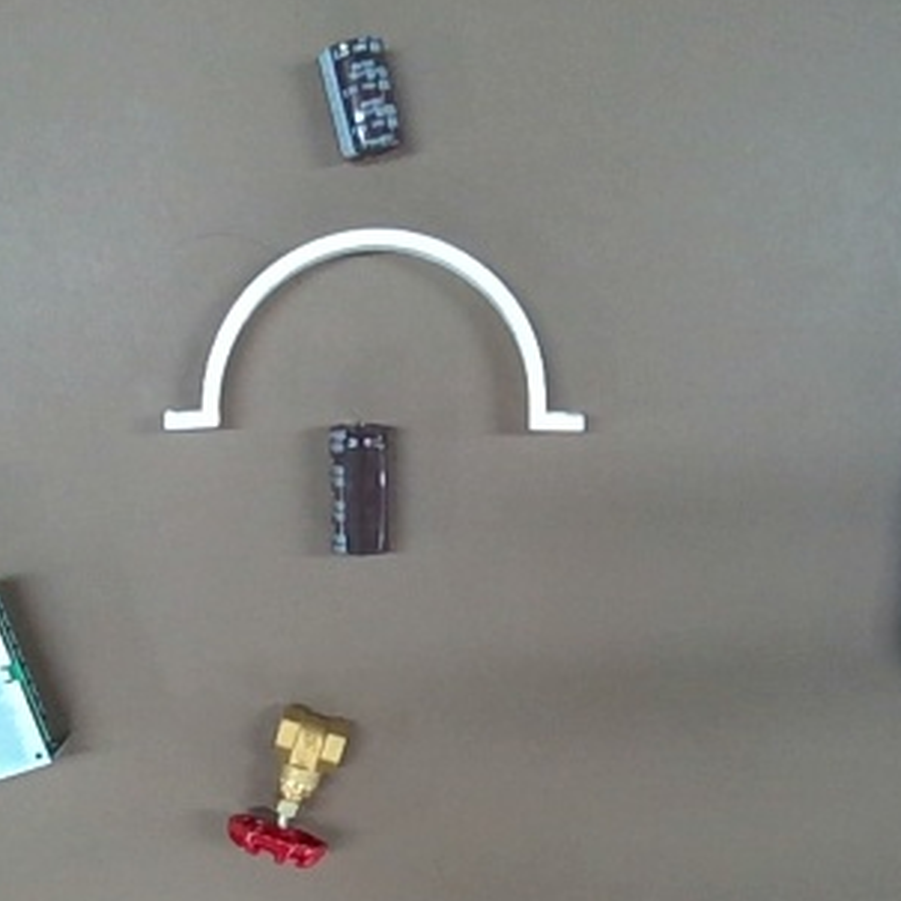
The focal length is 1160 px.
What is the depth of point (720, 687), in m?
0.597
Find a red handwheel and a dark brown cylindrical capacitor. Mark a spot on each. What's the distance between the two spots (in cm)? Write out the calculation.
Red handwheel: at (278, 842), depth ≈ 57.2 cm
Dark brown cylindrical capacitor: at (362, 484), depth ≈ 54.9 cm
Offset across the image ≈ 17.9 cm
Depth offset = 57.2 − 54.9 = 2.3 cm
Total distance = √(offset across the image² + depth offset²) = √(17.9² + 2.3²) = 18.0 cm
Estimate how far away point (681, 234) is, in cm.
55.0
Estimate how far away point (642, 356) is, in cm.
56.2
